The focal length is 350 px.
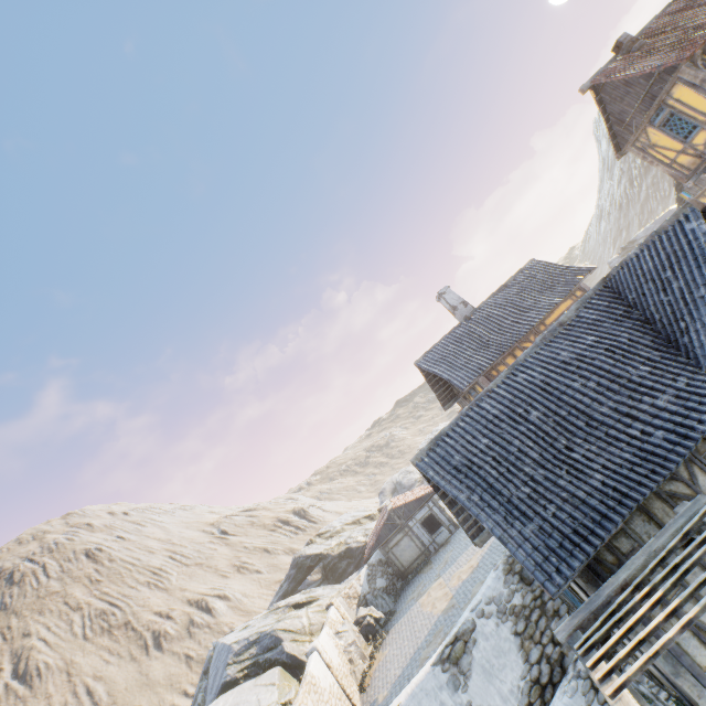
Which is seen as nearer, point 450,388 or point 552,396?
point 552,396

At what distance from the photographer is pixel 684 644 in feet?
19.1

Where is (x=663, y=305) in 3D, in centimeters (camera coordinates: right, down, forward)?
(729, -113, 829)

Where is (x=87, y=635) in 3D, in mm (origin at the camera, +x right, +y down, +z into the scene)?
(-34995, 37323, 46562)

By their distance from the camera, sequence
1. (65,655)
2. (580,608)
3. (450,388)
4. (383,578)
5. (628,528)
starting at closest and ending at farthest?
1. (580,608)
2. (628,528)
3. (450,388)
4. (383,578)
5. (65,655)

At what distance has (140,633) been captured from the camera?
45500mm

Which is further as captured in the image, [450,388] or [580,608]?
[450,388]

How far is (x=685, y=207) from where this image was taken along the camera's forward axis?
24.7 feet

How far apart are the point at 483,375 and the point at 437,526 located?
69.5 feet

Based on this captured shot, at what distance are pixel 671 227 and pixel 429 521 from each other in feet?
102

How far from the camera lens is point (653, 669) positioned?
251 inches

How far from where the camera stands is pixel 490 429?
864 centimetres

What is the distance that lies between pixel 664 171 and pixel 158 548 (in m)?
81.8

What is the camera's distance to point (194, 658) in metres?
40.6

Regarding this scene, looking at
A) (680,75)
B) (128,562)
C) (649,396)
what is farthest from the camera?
(128,562)

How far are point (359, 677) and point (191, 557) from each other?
54610 mm

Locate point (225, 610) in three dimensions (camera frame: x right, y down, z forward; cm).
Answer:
(-1690, 3416, 4681)

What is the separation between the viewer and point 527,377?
30.2 ft

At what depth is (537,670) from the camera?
816cm

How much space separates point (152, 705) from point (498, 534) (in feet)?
164

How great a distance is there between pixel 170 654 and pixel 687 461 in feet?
185

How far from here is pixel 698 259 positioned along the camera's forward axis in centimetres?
737

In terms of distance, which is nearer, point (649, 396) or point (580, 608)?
point (580, 608)
